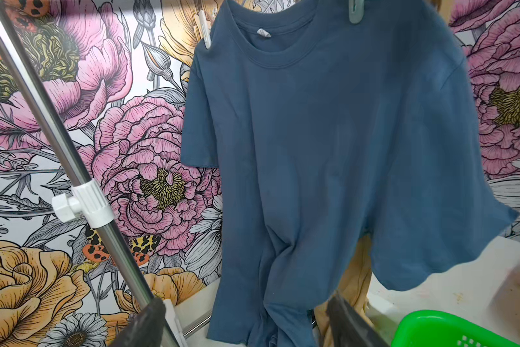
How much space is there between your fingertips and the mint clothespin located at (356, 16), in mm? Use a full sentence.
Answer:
Distance from the claw tips to the mint clothespin located at (356, 16) is estimated at 284 millimetres.
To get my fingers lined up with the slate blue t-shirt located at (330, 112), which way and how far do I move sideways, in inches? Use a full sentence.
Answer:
The side-to-side move that centers the gripper on the slate blue t-shirt located at (330, 112) is 4.1 inches to the right.
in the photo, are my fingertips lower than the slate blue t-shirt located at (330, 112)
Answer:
Yes.
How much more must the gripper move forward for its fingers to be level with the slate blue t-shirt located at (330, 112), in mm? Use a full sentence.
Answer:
The slate blue t-shirt located at (330, 112) lies ahead of the gripper tips, along the gripper axis, by 230 millimetres.
